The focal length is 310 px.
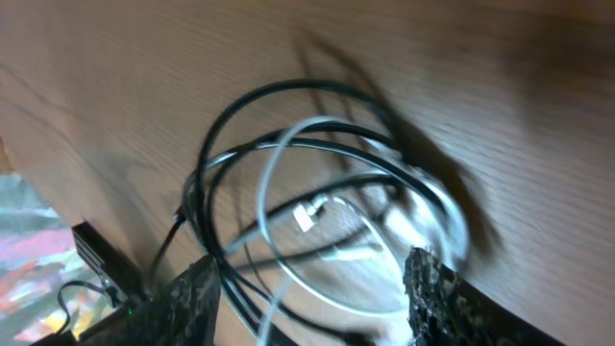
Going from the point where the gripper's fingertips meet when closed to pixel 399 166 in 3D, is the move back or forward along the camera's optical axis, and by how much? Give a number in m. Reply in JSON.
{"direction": "forward", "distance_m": 0.065}

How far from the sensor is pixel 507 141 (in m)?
0.128

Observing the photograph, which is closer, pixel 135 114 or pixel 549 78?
pixel 549 78

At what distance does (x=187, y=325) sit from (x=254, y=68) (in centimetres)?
15.5

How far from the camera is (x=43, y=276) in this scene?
2.936ft

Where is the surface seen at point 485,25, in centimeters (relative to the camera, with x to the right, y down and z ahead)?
(7.0, -5.7, 12.0)

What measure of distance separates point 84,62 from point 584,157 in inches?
16.14

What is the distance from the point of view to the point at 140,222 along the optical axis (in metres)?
0.372

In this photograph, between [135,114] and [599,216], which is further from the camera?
[135,114]

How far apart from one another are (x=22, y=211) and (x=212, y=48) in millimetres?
876

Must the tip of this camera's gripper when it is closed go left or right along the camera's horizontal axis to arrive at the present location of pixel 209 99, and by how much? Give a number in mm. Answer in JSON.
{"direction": "left", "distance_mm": 69}

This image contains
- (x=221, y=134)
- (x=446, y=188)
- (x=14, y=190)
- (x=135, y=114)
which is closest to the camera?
(x=446, y=188)

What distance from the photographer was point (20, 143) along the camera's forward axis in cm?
58.1

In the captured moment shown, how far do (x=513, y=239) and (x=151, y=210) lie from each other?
336mm

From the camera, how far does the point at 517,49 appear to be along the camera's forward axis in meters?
0.117

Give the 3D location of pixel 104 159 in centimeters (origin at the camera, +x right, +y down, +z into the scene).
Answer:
(-24.3, -1.5, 37.6)

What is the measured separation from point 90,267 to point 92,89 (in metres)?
0.318

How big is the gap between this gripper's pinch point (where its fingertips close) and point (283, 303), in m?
0.178

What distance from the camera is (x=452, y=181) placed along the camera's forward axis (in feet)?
0.480

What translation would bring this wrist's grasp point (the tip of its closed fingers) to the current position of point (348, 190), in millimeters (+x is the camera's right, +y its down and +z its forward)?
(26, -24, 88)

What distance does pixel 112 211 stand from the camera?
1.369ft

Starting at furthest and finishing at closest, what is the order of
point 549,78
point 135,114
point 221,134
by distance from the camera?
point 135,114
point 221,134
point 549,78

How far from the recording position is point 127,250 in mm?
433

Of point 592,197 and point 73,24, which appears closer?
point 592,197

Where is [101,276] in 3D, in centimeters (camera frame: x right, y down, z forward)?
(-29.1, 15.0, 44.2)

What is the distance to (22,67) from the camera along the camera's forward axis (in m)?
0.438

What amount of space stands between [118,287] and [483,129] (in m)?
0.466
